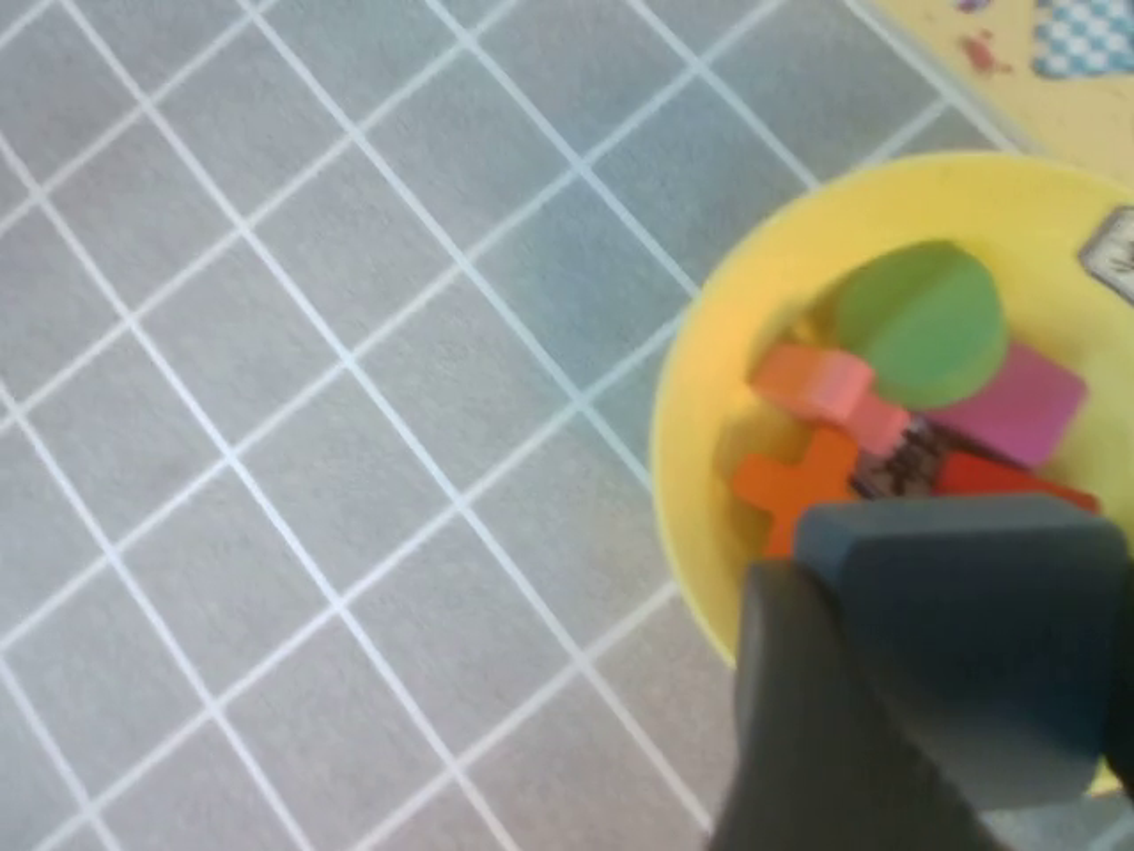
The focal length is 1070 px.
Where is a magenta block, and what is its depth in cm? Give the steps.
Location: (1019, 406)
Opposite edges: (982, 445), (1038, 352)
Span in the image = sqrt((1038 - 982)^2 + (445 - 352)^2) = 109 px
Real span: about 2.3 cm
Depth = focal length * real span / span in the image = 1070 * 2.3 / 109 = 22.6 cm
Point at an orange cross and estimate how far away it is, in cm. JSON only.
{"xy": [787, 488], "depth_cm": 23.5}
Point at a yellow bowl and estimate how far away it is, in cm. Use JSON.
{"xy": [683, 426], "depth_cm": 22.7}
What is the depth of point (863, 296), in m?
0.233
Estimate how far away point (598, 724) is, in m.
0.247
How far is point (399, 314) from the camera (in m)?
0.278
